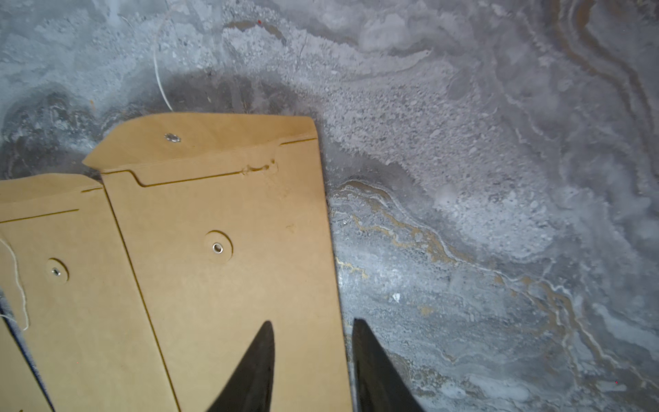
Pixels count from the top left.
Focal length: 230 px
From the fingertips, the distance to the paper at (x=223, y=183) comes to 0.113 m.
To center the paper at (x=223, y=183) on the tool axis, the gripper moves 0.066 m left and 0.027 m up.
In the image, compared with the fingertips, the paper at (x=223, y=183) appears higher.
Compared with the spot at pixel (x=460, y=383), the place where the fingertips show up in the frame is higher.
